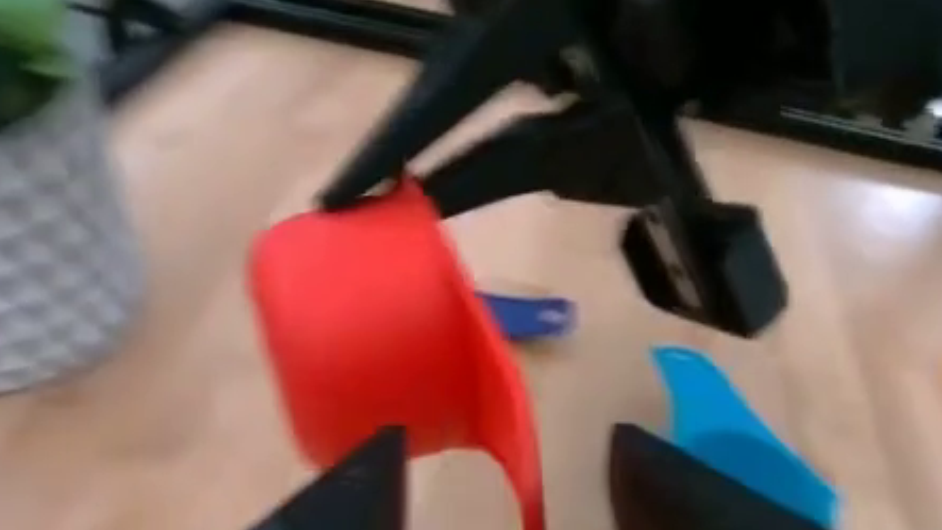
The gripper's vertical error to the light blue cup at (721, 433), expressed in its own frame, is 8.7 cm down.
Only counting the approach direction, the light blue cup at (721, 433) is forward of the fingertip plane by 18.2 cm.
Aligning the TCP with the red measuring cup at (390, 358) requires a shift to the left.
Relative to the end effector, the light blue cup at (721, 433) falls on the right.
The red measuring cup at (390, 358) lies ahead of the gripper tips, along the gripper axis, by 4.9 cm.
